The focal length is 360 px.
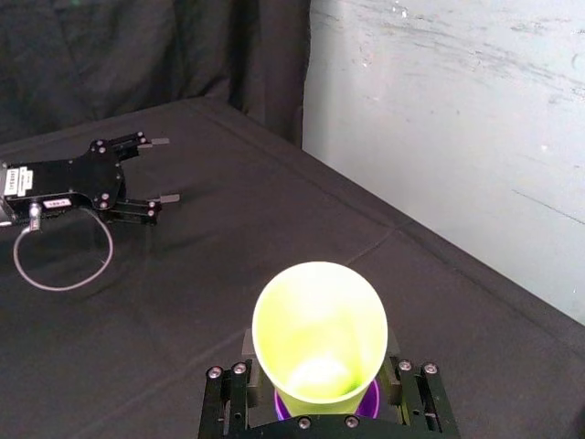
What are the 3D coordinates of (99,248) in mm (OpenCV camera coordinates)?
(-244, 29, 444)

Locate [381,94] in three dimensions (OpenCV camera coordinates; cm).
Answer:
(18.8, -28.7, 78.7)

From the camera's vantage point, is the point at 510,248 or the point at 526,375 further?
the point at 510,248

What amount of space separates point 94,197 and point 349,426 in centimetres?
31.1

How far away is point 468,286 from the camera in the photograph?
402mm

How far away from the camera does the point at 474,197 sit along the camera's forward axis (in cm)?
69.6

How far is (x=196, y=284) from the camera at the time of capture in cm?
40.3

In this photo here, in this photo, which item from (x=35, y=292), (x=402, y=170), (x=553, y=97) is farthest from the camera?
(x=402, y=170)

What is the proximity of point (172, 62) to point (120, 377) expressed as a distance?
0.62 metres

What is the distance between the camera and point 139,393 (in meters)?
0.31

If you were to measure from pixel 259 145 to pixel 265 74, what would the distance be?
26.6 cm

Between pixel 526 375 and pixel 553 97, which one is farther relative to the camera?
pixel 553 97

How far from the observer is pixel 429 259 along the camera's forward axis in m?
0.43

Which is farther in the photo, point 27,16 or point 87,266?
point 27,16

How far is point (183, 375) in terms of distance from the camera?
322 millimetres

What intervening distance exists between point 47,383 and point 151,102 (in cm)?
60.2

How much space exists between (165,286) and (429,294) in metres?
0.29

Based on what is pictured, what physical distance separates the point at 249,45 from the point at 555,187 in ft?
2.14

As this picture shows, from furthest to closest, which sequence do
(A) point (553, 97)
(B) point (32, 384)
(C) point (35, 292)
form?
(A) point (553, 97) > (C) point (35, 292) > (B) point (32, 384)

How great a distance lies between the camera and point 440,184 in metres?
0.75

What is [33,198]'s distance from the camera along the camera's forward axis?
0.32 metres

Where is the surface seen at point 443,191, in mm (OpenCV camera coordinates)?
(309, -71, 751)

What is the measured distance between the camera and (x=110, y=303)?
1.252 ft
